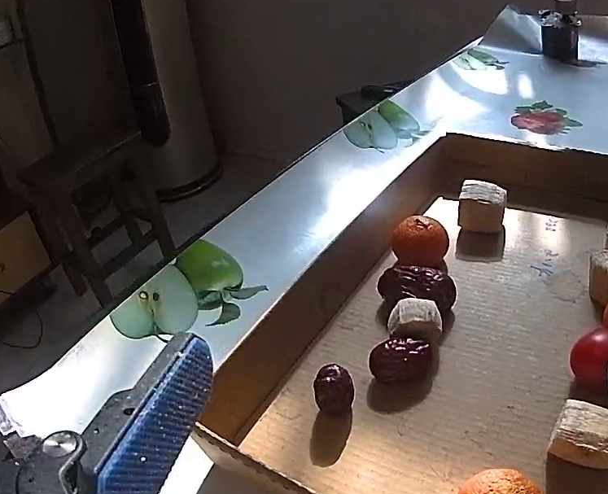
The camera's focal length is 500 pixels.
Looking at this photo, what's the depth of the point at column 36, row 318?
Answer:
1536 mm.
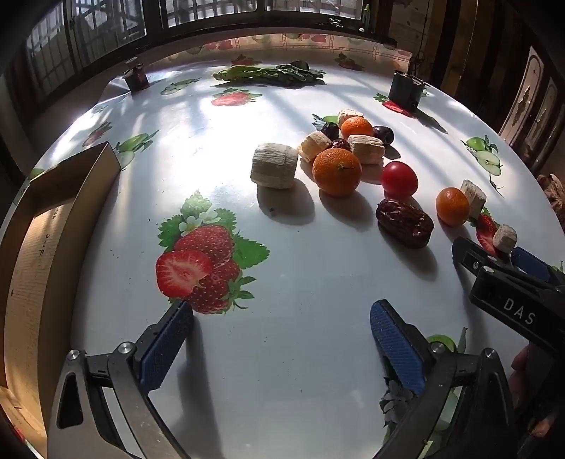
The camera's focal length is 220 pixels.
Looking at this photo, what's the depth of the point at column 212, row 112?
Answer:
237 mm.
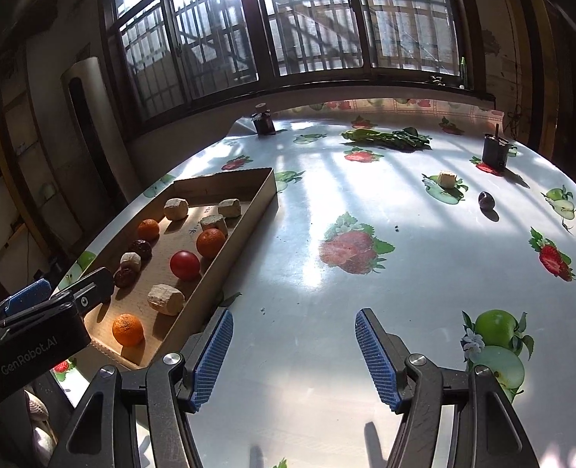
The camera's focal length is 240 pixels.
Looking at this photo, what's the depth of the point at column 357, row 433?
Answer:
101 mm.
